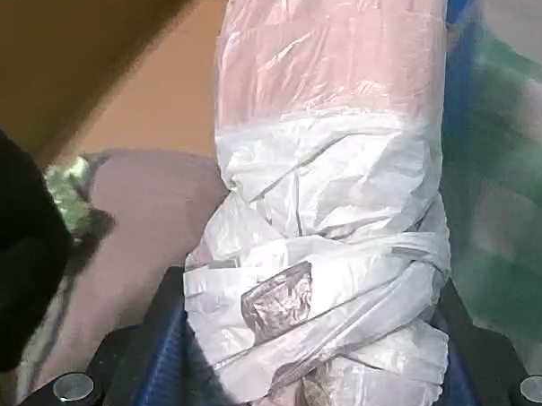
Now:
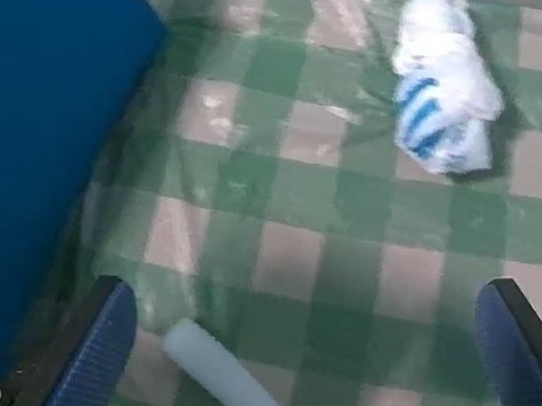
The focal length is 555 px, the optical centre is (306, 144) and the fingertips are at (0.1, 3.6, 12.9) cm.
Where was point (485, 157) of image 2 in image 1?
out of view
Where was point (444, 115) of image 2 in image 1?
out of view
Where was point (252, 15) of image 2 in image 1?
out of view
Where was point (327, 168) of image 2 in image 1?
out of view
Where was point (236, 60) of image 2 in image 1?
[530, 171]
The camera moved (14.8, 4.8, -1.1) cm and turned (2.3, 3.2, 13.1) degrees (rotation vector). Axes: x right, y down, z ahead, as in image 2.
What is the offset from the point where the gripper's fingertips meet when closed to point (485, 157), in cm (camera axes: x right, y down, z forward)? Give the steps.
Same point in image 1: out of view, so can't triangulate
Estimated depth ≈ 24.9 cm
Right of the camera ≈ 8.3 cm
Down from the camera ≈ 0.6 cm
From the fingertips = (right, down, depth) - fingertips = (8.3, 0.6, 24.9) - (0.1, 3.6, 12.9) = (8.2, -3.0, 12.0) cm
Is that point where the fingertips would close? no
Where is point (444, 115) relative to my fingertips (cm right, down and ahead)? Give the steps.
Same point in image 1: out of view, so can't triangulate
Estimated depth ≈ 23.8 cm
Right of the camera ≈ 6.1 cm
Down from the camera ≈ -1.2 cm
From the fingertips = (right, down, depth) - fingertips = (6.1, -1.2, 23.8) - (0.1, 3.6, 12.9) = (6.0, -4.8, 10.9) cm
Is that point where the fingertips would close? no
